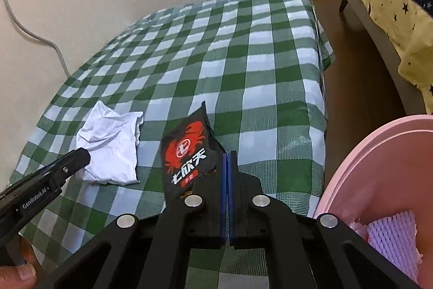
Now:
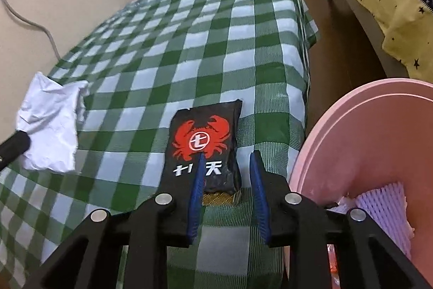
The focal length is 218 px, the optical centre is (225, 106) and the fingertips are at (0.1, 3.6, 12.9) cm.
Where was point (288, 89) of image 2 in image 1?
[311, 132]
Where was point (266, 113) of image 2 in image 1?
[289, 159]
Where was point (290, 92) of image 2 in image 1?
[313, 135]
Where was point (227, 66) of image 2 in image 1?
[247, 103]
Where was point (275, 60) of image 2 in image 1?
[297, 99]
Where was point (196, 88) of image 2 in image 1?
[214, 126]
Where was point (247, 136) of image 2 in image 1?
[269, 184]
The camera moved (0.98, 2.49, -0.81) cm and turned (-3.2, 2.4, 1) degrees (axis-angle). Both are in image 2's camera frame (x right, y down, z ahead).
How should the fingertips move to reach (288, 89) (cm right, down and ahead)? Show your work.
Match in image 1: (311, 132)
Lens distortion: too large to triangulate
Depth by eye ≈ 17.6 cm
Right of the camera = (x - centre x) · depth / focal length = (288 - 225) · 17.6 / 218 = 5.1 cm
Down from the camera = (y - centre y) · depth / focal length = (89 - 106) · 17.6 / 218 = -1.4 cm
Offset = (right, down, depth) - fingertips = (5.1, -1.4, 17.6) - (0.1, 3.6, 12.9) = (5.0, -5.0, 4.7) cm
Between the fingers? no
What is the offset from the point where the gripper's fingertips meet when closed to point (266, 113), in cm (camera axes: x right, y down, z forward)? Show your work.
Match in image 1: (289, 159)
Lens distortion: too large to triangulate
Depth by eye ≈ 16.4 cm
Right of the camera = (x - centre x) · depth / focal length = (266 - 225) · 16.4 / 218 = 3.1 cm
Down from the camera = (y - centre y) · depth / focal length = (113 - 106) · 16.4 / 218 = 0.5 cm
Offset = (right, down, depth) - fingertips = (3.1, 0.5, 16.4) - (0.1, 3.6, 12.9) = (3.0, -3.1, 3.5) cm
Between the fingers? no
